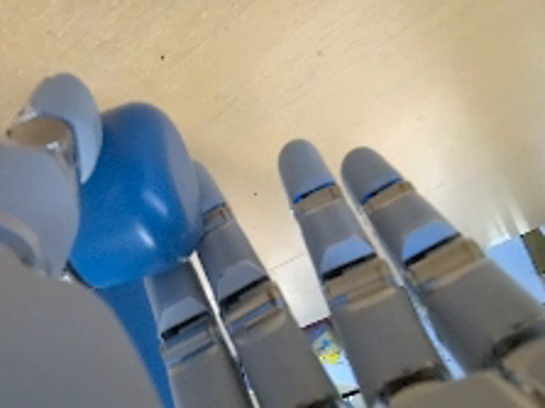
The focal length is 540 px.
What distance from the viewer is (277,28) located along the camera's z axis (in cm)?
27.6

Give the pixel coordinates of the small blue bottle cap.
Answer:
(128, 213)

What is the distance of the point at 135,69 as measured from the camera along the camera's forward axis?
0.256 m

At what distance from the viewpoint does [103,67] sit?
0.245m

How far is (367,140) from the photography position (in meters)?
0.459

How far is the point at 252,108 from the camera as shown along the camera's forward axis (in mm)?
334
